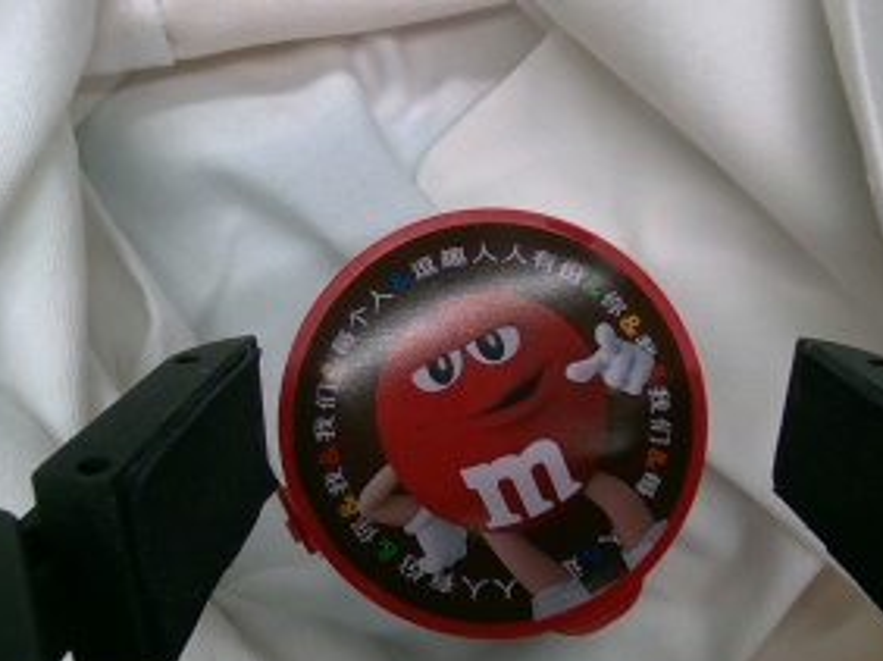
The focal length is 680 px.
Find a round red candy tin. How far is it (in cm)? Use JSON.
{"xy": [496, 390], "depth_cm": 8.9}
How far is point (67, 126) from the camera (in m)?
0.142
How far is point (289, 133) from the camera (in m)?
0.176
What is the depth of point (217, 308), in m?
0.177
